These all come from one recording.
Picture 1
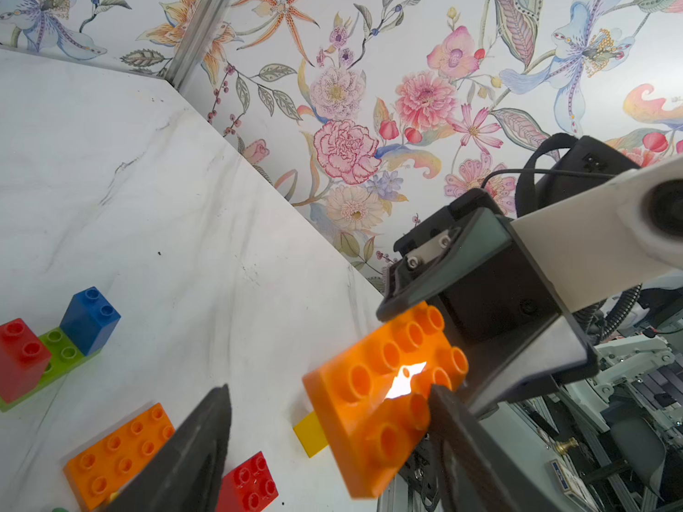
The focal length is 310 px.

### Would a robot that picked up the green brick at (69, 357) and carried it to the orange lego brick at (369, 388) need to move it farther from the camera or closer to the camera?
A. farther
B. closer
B

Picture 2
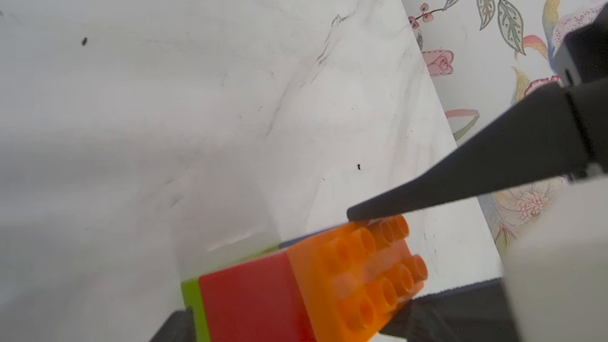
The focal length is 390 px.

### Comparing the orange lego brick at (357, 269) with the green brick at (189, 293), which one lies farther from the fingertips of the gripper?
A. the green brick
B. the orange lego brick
A

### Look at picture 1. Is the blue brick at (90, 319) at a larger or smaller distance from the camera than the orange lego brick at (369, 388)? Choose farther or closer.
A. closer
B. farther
B

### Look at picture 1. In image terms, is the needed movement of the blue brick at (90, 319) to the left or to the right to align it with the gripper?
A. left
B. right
B

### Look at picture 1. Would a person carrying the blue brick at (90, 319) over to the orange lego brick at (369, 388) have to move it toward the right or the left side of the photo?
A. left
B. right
B

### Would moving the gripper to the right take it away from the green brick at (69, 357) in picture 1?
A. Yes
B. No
A

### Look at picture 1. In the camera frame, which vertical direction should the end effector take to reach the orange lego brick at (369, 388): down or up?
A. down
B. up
B

